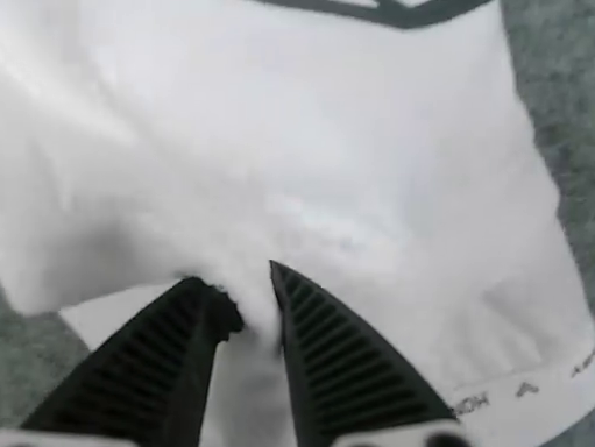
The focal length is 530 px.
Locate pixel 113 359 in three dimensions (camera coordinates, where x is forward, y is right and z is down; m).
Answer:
(0.096, -0.034, 0.025)

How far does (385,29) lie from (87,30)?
6.6 centimetres

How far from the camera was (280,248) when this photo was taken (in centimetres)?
13.3

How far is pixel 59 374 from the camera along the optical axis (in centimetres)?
15.1

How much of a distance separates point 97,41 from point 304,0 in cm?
4.6

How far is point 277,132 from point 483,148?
2.08 inches

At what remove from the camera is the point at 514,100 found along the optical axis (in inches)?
5.24

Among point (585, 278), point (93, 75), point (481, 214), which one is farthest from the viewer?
point (585, 278)

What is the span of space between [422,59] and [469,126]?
0.069 ft

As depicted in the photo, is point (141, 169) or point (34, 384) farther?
point (34, 384)

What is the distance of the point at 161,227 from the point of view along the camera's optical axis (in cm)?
13.1

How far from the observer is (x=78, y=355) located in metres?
0.150

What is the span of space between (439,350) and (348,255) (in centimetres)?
3.7

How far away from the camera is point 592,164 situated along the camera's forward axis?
144 mm

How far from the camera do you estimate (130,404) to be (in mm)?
87

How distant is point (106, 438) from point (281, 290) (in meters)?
0.053

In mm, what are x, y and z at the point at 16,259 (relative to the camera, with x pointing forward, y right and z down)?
(131, -70, 9)

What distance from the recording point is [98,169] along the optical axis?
0.123 metres

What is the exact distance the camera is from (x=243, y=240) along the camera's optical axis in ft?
0.434

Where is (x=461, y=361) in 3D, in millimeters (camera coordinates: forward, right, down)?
(146, 44, 37)

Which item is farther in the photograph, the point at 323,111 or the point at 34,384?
the point at 34,384

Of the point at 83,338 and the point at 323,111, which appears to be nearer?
the point at 323,111

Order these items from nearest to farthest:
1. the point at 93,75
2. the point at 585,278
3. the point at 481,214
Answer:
the point at 93,75
the point at 481,214
the point at 585,278
